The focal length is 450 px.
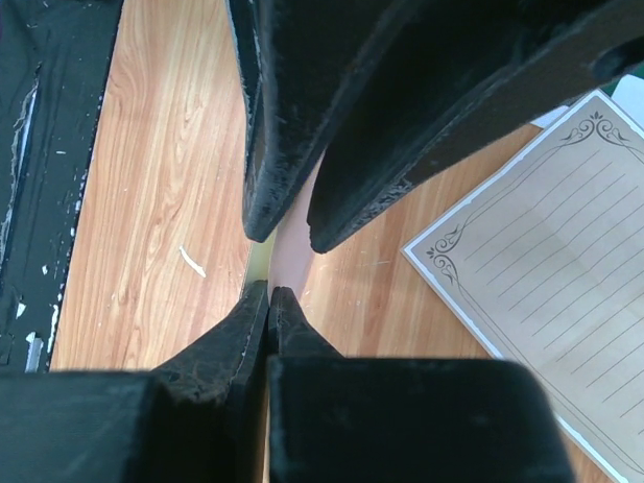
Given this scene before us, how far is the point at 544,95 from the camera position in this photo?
2.60 inches

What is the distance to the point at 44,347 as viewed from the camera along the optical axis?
1.246 feet

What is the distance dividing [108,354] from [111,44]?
0.886 feet

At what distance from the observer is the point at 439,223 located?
34.8cm

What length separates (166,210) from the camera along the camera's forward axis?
1.213ft

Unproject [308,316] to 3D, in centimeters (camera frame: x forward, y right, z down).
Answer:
(35.7, -1.1, 6.0)

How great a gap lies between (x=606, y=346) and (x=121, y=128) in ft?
1.352

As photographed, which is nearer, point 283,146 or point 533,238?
point 283,146

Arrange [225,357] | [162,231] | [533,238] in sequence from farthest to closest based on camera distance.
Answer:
[162,231], [533,238], [225,357]

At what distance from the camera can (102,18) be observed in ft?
1.235

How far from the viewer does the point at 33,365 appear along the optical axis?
380mm

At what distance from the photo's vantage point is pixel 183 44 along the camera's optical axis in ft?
1.215

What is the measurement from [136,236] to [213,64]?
0.522 ft

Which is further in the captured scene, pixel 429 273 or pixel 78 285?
pixel 78 285

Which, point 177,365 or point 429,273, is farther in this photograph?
point 429,273

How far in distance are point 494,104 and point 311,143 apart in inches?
1.10

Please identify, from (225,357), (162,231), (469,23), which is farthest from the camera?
(162,231)

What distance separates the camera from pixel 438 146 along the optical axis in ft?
0.253

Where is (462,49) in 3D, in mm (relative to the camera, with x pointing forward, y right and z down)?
(65, 20, -27)

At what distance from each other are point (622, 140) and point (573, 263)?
0.095 metres

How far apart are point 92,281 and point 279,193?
1.141 feet

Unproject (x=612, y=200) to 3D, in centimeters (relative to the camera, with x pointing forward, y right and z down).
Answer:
(33.4, 20.7, -2.9)

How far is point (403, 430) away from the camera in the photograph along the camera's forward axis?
0.103ft
